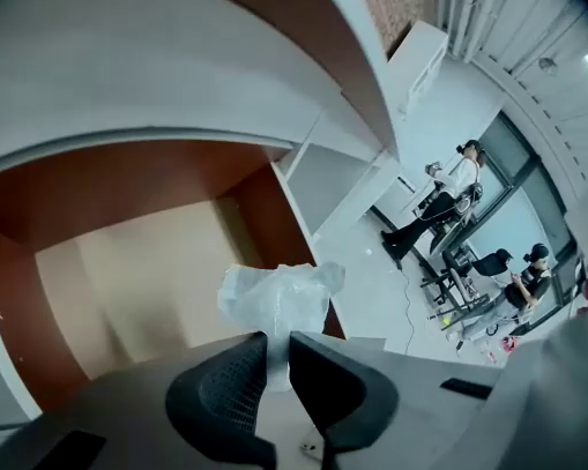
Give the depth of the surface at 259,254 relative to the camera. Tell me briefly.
About 28.9 centimeters from the camera.
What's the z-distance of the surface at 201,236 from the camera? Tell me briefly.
23.6 centimeters, roughly.
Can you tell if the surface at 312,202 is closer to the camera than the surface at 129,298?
no
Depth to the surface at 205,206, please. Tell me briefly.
That's 25.3 centimeters.
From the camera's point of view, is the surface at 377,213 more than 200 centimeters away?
yes
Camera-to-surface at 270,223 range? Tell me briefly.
Roughly 25.7 centimeters.
